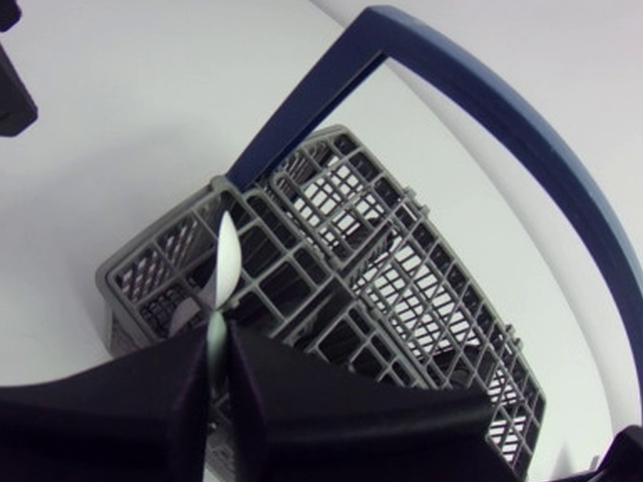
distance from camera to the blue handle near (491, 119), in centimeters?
approximately 8.0 cm

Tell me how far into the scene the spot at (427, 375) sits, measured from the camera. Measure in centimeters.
approximately 15.4 cm

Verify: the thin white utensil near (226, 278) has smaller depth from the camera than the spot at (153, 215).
yes

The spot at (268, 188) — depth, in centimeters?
approximately 14.8 cm

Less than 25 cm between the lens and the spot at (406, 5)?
no

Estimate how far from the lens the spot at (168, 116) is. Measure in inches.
approximately 11.5 in

